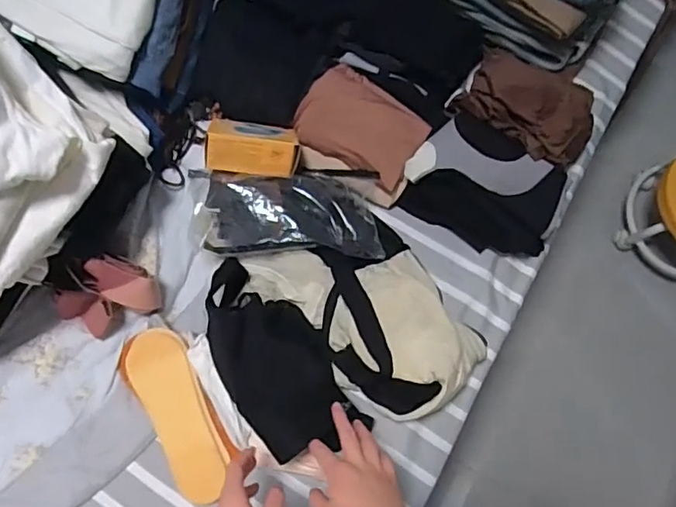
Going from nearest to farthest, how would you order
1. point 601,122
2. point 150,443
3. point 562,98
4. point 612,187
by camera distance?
point 150,443
point 562,98
point 601,122
point 612,187

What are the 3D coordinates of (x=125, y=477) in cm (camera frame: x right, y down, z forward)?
(-24.8, 26.0, 63.1)

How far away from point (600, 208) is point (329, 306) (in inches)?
34.56

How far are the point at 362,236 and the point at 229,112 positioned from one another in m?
0.28

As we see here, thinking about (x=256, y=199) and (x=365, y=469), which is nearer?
(x=365, y=469)

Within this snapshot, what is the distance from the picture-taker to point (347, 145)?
726mm

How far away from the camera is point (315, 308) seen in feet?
2.26

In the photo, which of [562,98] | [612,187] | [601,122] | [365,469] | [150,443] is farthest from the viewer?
[612,187]

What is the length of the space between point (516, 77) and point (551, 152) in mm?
110

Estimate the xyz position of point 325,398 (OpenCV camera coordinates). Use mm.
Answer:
(-15, 172, 644)

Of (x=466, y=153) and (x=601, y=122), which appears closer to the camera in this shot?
(x=466, y=153)

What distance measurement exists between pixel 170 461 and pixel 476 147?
1.795ft

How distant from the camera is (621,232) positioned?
4.173ft

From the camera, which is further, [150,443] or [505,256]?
[505,256]

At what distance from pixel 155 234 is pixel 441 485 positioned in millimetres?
895

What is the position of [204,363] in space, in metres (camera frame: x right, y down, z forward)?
(-0.149, 0.123, 0.606)

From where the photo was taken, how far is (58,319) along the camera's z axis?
2.220 ft

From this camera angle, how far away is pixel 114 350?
2.186ft

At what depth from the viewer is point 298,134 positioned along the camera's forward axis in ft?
2.42

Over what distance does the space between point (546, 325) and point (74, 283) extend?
97.4 centimetres

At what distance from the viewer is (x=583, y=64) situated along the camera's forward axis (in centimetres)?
83.6

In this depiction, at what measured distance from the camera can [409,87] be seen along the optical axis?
29.51 inches

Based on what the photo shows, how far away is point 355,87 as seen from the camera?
28.82 inches
